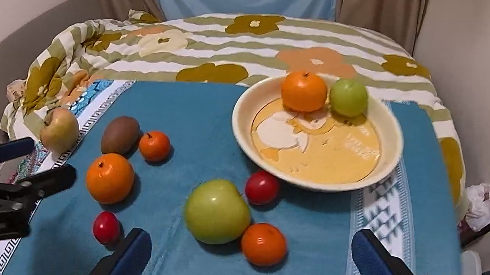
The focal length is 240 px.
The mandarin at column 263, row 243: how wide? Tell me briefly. It measures about 36 millimeters.
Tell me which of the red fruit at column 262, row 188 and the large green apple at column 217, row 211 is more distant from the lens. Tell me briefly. The red fruit.
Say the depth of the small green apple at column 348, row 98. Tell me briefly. It's roughly 267 millimeters from the lens.
